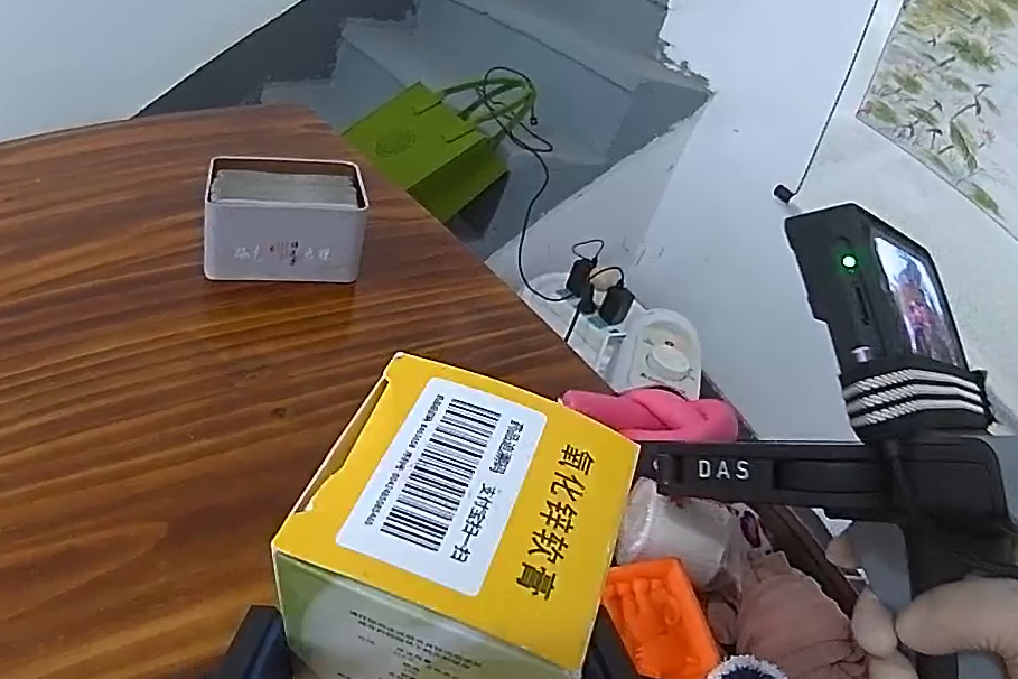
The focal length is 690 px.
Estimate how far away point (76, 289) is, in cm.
41.4
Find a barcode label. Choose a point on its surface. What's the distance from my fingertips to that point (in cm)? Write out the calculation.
Where the fingertips would meet: pixel (425, 622), depth ≈ 13.1 cm
Barcode label: pixel (431, 512), depth ≈ 9.4 cm
Ahead = object depth − fingertip depth = 9.4 − 13.1 = -3.7 cm
Right of the fingertips ≈ 0.1 cm
Down from the fingertips ≈ -2.5 cm
Straight-line distance = √(ahead² + right² + down²) = √((-3.7)² + 0.1² + (-2.5)²) = 4.5 cm
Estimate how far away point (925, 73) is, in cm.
77.4
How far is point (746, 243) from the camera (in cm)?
122.8
